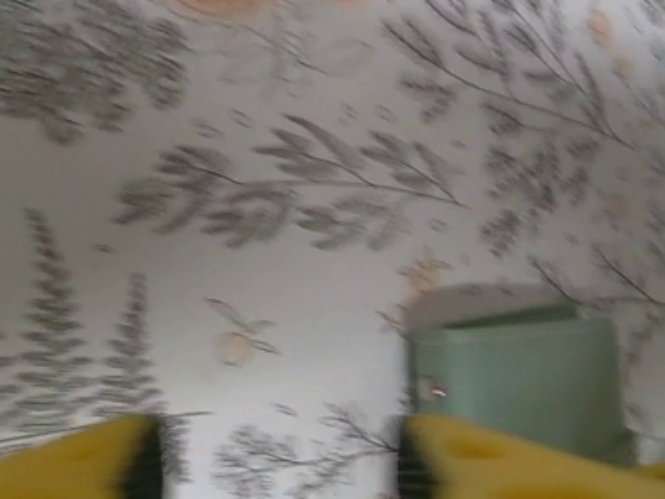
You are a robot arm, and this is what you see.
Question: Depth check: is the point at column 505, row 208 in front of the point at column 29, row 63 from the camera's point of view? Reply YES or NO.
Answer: NO

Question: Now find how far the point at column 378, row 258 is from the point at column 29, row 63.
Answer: 10.6 centimeters

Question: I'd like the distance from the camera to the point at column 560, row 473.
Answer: 7.7 centimeters

